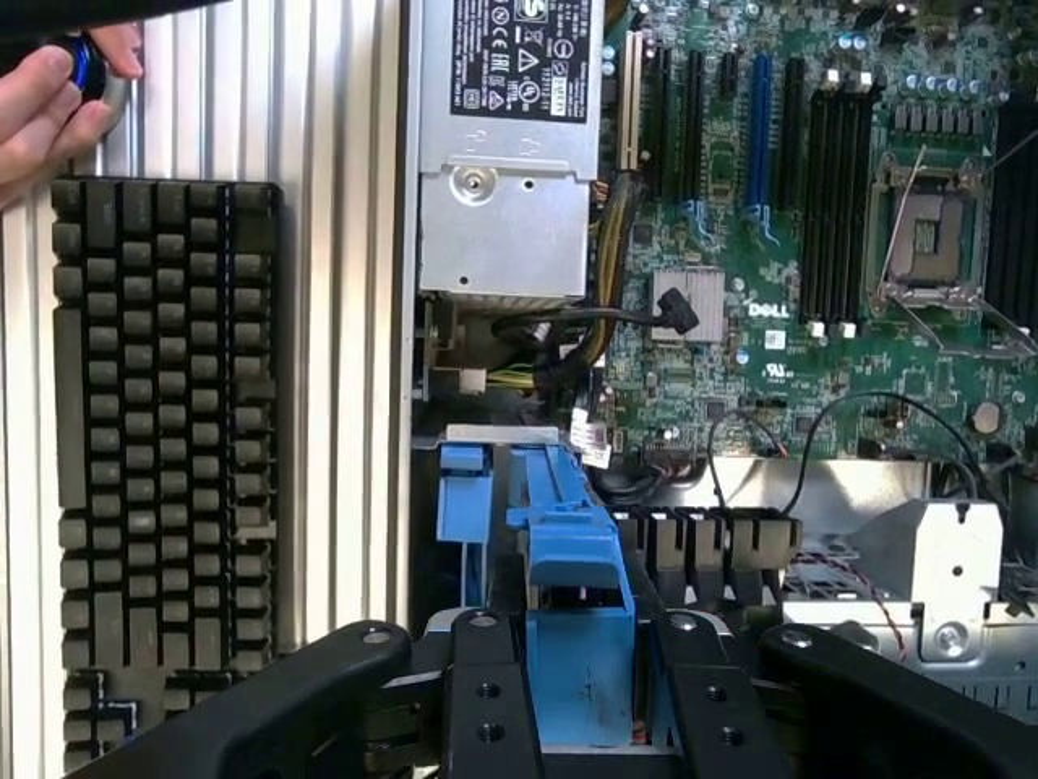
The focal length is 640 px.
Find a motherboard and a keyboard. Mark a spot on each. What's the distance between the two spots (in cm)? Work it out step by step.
Motherboard: pixel (837, 153), depth ≈ 39.5 cm
Keyboard: pixel (167, 263), depth ≈ 36.1 cm
Offset across the image ≈ 40.7 cm
Depth offset = 39.5 − 36.1 = 3.4 cm
Straight-line distance = √(offset across the image² + depth offset²) = √(40.7² + 3.4²) = 40.8 cm
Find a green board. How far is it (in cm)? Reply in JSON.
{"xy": [665, 390], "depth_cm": 40.0}
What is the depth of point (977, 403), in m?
0.417
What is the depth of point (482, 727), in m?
0.078
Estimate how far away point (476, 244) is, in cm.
23.8
